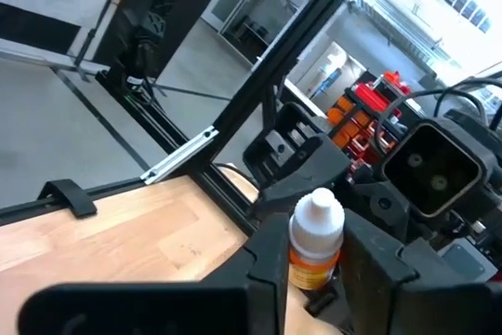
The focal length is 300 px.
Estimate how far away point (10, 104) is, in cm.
154.4
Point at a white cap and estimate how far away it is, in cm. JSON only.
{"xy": [317, 218], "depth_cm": 8.7}
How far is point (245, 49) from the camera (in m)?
4.737
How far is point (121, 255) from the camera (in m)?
0.350
